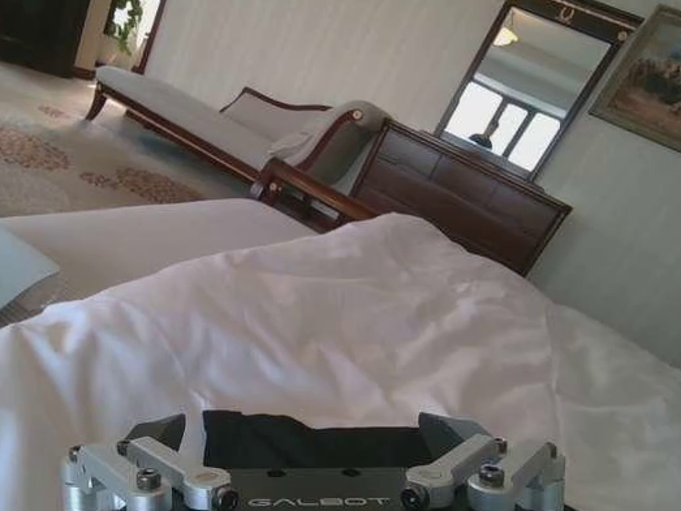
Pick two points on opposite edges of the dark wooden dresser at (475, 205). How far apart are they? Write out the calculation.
Physical size ≈ 109.0 cm
Endpoints: (369, 157), (550, 239)
Apparent size = √((550 - 369)² + (239 - 157)²) = 199 px
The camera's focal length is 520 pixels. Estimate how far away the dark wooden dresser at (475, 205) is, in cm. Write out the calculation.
Distance from the camera = focal length · physical size / apparent size = 520 · 109.0 / 199 = 284.8 cm
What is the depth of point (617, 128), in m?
2.856
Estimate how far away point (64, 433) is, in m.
0.299
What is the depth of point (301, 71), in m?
3.474
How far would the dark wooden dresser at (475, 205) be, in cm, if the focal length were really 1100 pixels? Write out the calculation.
Distance from the camera = focal length · physical size / apparent size = 1100 · 109.0 / 199 = 602.5 cm
